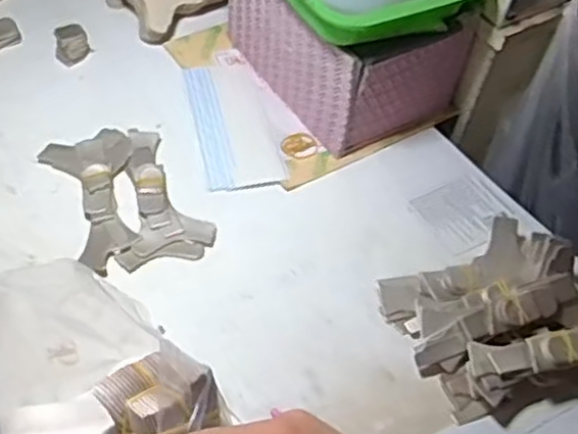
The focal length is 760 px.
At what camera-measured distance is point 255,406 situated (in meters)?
0.705

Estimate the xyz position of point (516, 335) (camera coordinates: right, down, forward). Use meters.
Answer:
(0.216, 0.116, 0.770)

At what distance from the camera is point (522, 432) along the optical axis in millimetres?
732

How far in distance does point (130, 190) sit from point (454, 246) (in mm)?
364

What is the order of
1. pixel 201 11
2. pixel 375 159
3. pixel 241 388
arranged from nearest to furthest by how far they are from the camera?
pixel 241 388
pixel 375 159
pixel 201 11

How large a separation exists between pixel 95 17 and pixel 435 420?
0.695 meters

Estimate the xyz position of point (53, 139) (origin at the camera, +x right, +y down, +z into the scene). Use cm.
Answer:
(-29.0, -9.7, 91.5)

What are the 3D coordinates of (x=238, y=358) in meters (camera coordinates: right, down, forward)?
(-0.050, 0.140, 0.743)

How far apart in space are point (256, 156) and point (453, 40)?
249mm

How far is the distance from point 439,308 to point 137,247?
316 millimetres

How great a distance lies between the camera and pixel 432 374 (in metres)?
0.754

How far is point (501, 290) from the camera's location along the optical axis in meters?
0.780

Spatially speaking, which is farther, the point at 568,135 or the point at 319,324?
the point at 568,135

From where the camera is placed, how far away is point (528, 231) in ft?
2.851

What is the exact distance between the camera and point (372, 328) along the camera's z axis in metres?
0.786

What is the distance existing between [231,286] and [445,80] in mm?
360

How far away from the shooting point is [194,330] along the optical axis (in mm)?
757

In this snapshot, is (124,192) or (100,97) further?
(100,97)

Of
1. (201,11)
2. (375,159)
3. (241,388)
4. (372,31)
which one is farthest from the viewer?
(201,11)

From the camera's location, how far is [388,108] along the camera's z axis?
908 mm

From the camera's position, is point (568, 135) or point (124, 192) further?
point (568, 135)

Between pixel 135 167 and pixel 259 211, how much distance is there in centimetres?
15.1

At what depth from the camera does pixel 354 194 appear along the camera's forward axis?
895mm
